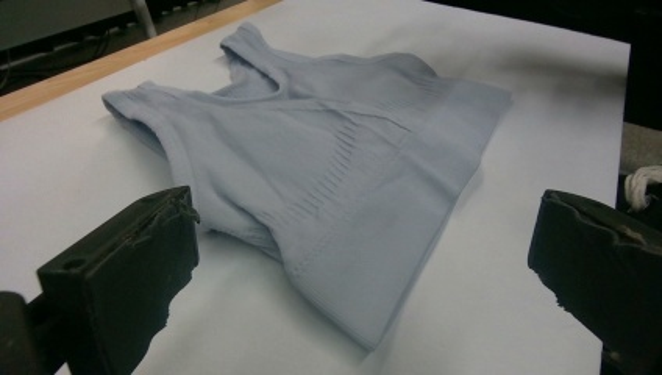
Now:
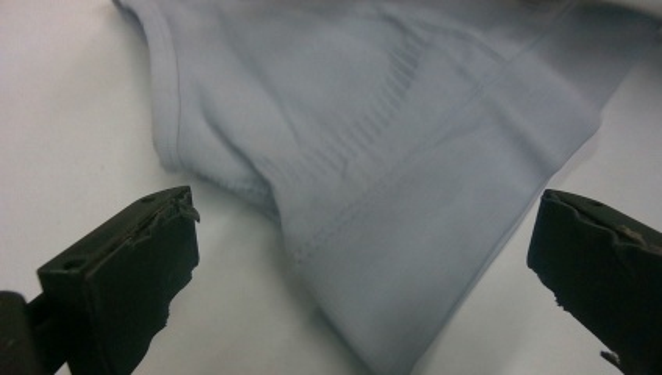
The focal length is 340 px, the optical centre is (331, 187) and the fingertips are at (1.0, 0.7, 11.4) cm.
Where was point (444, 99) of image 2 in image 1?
[375, 159]
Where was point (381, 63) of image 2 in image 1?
[330, 141]
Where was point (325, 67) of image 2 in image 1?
[292, 148]
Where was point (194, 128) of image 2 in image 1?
[209, 198]
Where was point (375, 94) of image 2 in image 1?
[329, 161]
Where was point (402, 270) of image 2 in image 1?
[366, 274]
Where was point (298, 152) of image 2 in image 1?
[284, 206]
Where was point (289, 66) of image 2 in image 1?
[267, 149]
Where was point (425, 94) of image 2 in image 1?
[362, 158]
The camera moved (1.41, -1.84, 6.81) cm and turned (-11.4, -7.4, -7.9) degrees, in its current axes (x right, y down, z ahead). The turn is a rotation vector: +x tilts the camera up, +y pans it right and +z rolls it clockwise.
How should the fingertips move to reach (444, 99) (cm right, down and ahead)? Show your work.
Match in image 1: (375, 159)
Lens distortion: small
Corrected for the turn = (375, 159) rotated by (11.4, 7.4, 7.9) degrees = (432, 97)
Disparity in x = 432 - 444 = -12 px
Pixels from centre = 432 - 331 = 101 px
Depth = (focal length * move right - pixels from centre * move ahead) / disparity = (340 * 1.41 - 101 * 6.81) / (-12) = (479.4 - 687.81) / (-12) = -208.41 / (-12) = 17.4 cm
Right of the camera = (x - centre x) * depth / focal length = (444 - 331) * 17.4 / 340 = 5.8 cm
Down from the camera = (y - centre y) * depth / focal length = (99 - 187) * 17.4 / 340 = -4.5 cm
Offset = (right, down, depth) - fingertips = (5.8, -4.5, 17.4) - (1.0, 0.7, 11.4) = (4.8, -5.2, 6.0) cm
Between the fingers? no
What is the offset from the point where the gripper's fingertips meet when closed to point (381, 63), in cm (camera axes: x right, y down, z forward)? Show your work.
Match in image 1: (330, 141)
Lens distortion: small
Corrected for the turn = (330, 141) rotated by (11.4, 7.4, 7.9) degrees = (387, 72)
Disparity in y = 72 - 63 = 9 px, too small to triangulate
Estimated depth ~ 17.4 cm
Right of the camera = (x - centre x) * depth / focal length = (381 - 331) * 17.4 / 340 = 2.6 cm
Down from the camera = (y - centre y) * depth / focal length = (63 - 187) * 17.4 / 340 = -6.3 cm
Offset = (right, down, depth) - fingertips = (2.6, -6.3, 17.4) - (1.0, 0.7, 11.4) = (1.6, -7.0, 6.0) cm
Between the fingers? no
